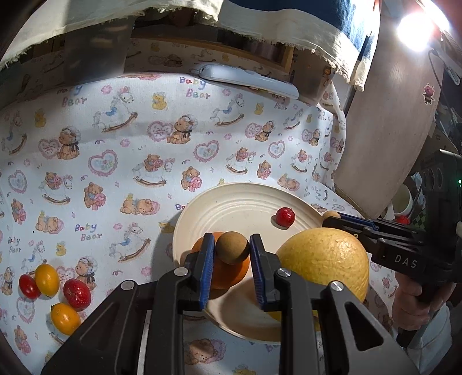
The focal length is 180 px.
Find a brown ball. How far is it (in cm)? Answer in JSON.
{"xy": [231, 247], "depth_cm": 10.9}
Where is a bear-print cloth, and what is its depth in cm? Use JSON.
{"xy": [108, 190], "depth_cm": 17.5}
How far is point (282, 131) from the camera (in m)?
0.276
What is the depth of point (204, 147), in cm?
22.1
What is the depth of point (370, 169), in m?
0.300
